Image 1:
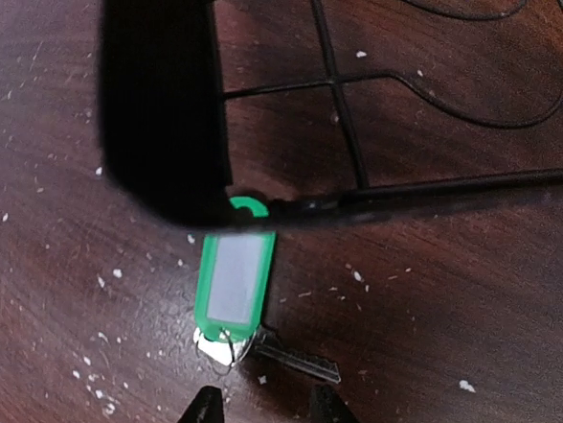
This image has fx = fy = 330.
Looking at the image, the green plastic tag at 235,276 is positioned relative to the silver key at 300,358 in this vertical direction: up.
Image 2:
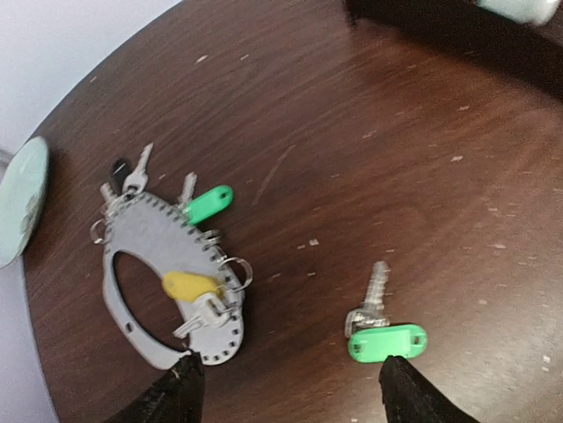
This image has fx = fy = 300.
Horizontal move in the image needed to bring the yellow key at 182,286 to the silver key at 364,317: right.
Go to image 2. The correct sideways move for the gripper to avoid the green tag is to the left.
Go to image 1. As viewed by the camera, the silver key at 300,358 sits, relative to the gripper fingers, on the right.
